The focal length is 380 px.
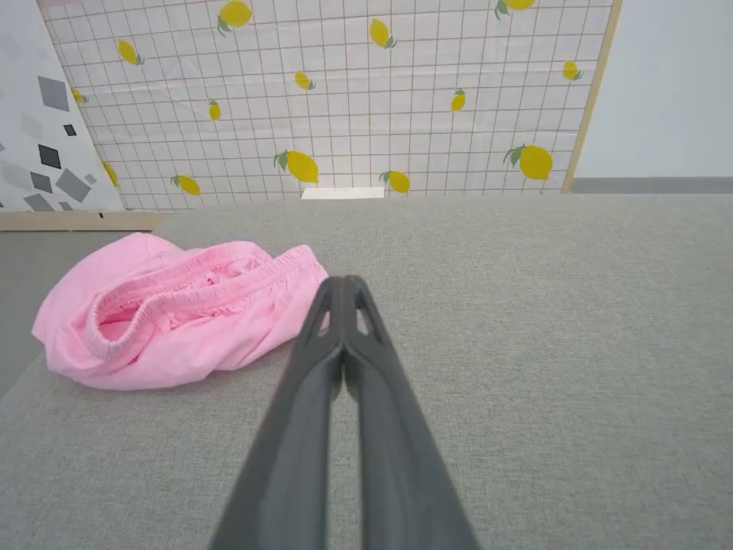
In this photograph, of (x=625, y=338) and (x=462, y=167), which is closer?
(x=625, y=338)

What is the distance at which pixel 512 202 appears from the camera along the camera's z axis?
480mm

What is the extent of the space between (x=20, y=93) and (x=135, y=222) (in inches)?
17.31

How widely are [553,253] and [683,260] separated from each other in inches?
4.50

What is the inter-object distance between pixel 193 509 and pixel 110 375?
0.12 metres

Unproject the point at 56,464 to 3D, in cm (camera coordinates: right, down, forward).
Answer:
(-20.9, 13.0, 23.2)

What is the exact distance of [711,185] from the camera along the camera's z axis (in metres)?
1.16

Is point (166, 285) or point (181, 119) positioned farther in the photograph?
point (181, 119)

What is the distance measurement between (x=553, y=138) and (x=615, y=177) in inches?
14.63

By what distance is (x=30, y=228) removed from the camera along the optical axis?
115.1 centimetres

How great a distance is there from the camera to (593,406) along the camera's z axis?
25.6 centimetres

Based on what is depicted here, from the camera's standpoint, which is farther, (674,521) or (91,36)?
(91,36)

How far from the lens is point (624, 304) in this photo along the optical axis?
1.064ft

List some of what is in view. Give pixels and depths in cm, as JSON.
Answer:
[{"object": "waistband", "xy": [268, 267], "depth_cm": 30.3}]

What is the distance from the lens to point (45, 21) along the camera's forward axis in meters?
0.76

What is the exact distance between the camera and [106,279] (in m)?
0.31

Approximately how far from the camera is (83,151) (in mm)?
969

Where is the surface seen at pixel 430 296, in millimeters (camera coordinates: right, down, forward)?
(54, 18, 338)
